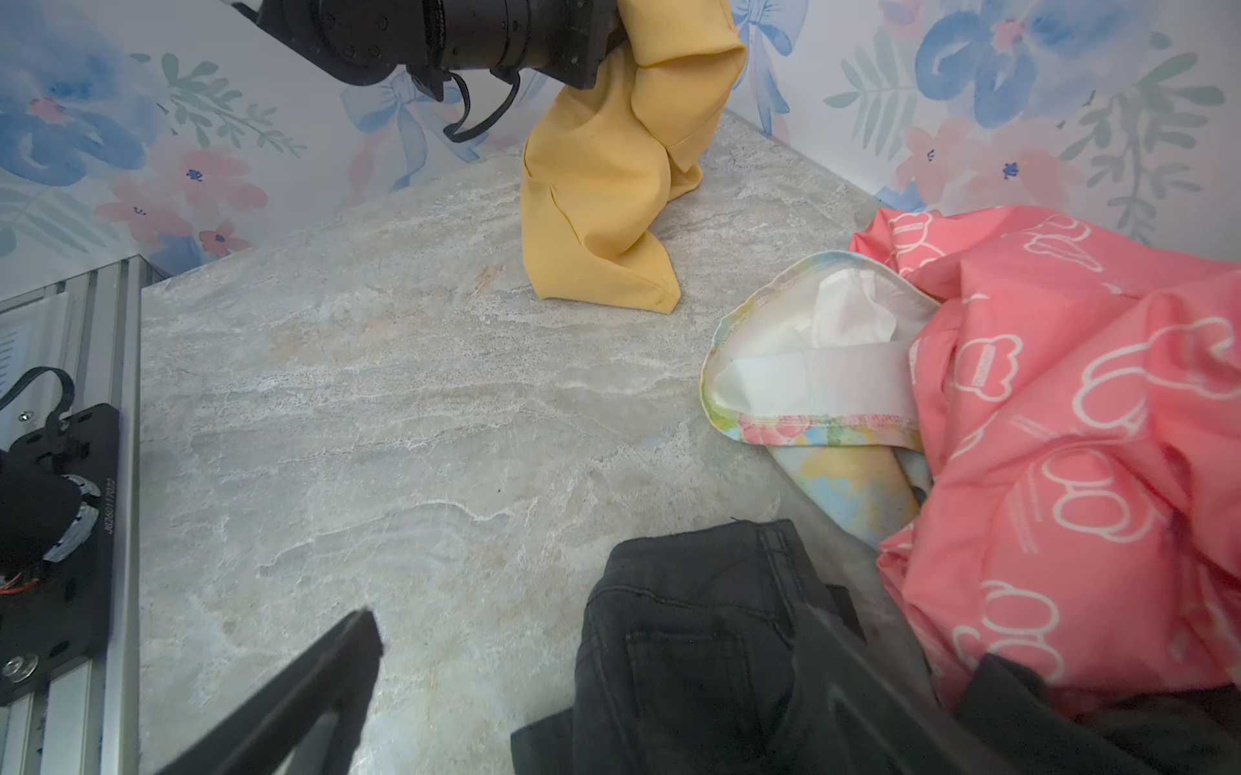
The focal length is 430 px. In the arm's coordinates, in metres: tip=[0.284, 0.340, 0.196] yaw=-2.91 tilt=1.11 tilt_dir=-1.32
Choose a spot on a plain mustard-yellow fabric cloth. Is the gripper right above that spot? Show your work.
Plain mustard-yellow fabric cloth: at (618, 141)
Where the gripper would land: (592, 677)
Offset right in the picture ≈ 0.027 m
Offset up in the picture ≈ 0.372 m
Picture right, in the arm's axes = (cos(yaw), sin(yaw)) = (cos(-2.91), sin(-2.91)) = (-0.973, -0.230)
Picture up, in the arm's axes = (-sin(yaw), cos(yaw)) = (0.230, -0.973)
Move = offset right × picture right + offset up × picture up = 0.027 × (-0.973, -0.230) + 0.372 × (0.230, -0.973) = (0.059, -0.368) m
New position = tip + move = (0.284, 0.340) + (0.059, -0.368) = (0.343, -0.028) m
Distance to move = √(0.059² + (-0.368)²) = 0.373 m
Lined up (within 0.02 m)? 0.373 ≥ 0.02, so no
